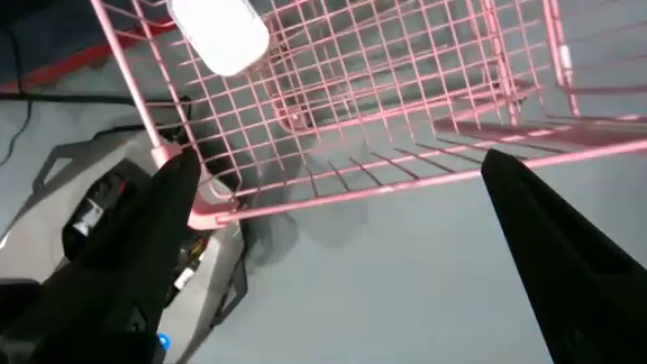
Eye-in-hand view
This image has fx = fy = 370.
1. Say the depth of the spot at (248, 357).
124.6 cm
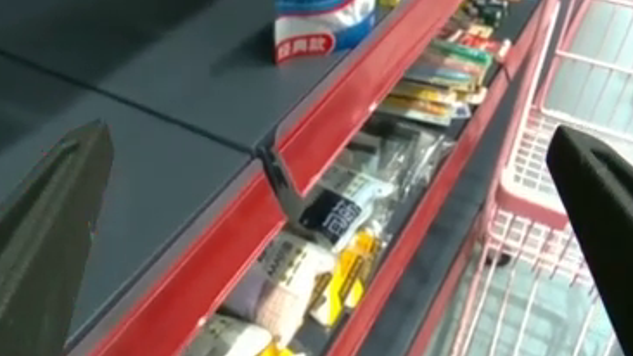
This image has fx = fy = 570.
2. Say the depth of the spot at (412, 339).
118.1 cm
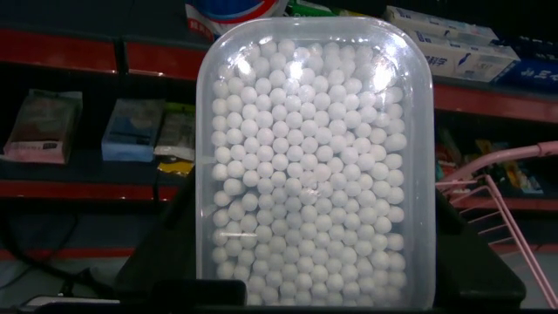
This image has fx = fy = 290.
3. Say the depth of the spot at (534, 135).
108.6 cm
